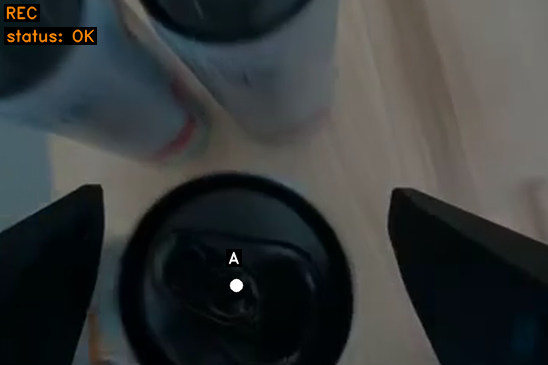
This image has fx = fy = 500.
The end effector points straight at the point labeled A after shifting 0.6 cm left and 1.6 cm down.
